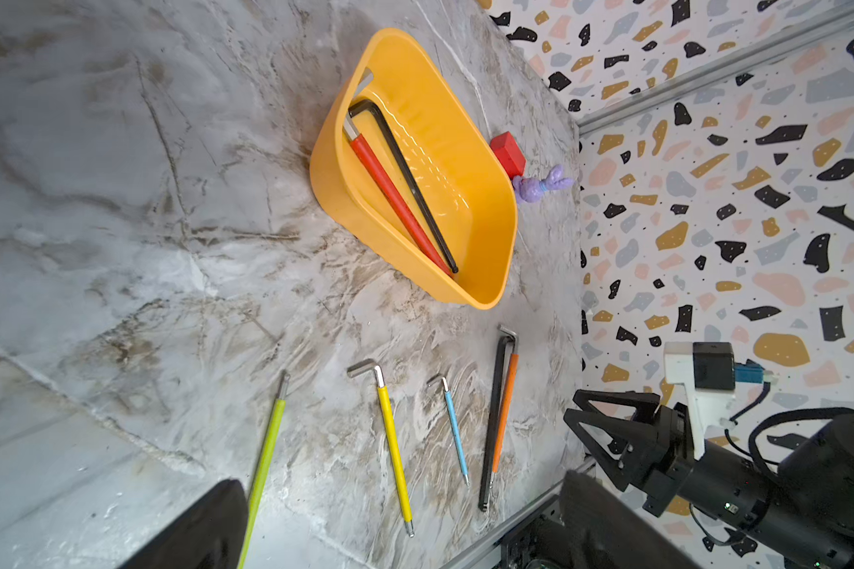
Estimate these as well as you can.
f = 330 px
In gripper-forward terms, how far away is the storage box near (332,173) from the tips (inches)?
Roughly 7.8 inches.
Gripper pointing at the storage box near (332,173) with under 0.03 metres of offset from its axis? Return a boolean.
False
